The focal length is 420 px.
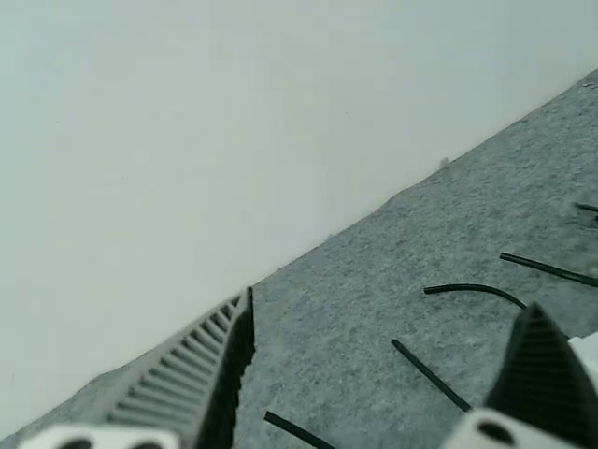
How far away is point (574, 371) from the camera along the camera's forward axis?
0.276ft

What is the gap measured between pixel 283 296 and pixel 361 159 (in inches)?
7.85

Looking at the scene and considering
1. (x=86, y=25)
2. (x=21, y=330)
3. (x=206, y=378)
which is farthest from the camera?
(x=21, y=330)

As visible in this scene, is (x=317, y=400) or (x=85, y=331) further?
(x=85, y=331)

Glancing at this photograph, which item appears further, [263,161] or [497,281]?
[263,161]

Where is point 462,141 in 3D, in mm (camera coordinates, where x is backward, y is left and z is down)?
(-543, -213, -105)

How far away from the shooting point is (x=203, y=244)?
47.1 cm

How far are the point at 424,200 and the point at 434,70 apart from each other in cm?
16.3

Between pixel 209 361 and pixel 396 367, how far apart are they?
8.51 inches

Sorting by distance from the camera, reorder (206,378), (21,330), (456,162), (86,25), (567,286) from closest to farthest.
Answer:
(206,378)
(567,286)
(86,25)
(21,330)
(456,162)

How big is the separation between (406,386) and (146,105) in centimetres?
34.0

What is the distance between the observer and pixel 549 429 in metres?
0.072

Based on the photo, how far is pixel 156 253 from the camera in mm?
457

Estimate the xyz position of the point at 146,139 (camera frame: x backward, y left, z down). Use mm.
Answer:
(-422, 149, -84)

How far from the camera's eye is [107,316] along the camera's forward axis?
1.500 ft

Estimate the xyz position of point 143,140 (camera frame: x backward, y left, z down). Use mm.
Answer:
(-422, 152, -83)

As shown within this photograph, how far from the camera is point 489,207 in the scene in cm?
38.7

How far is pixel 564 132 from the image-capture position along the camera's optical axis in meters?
0.439

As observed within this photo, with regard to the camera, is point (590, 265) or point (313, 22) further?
point (313, 22)

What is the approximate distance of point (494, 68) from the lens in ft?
1.697

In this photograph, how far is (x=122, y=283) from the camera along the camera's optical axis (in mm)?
454

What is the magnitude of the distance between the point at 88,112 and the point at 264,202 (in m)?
0.197

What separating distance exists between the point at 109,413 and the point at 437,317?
26.3 cm
